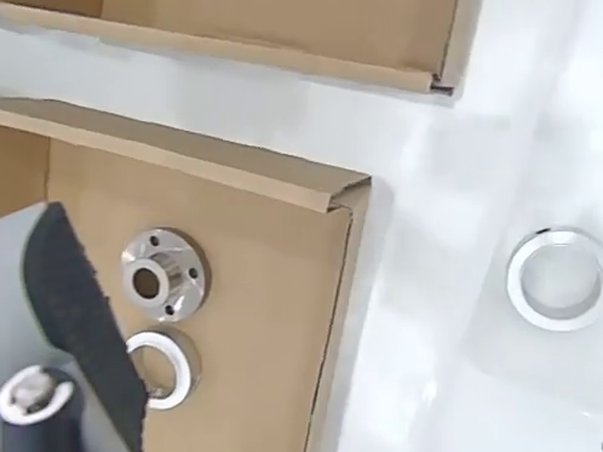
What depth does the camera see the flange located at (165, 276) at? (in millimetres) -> 320 mm
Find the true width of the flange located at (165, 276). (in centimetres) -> 5.5 cm
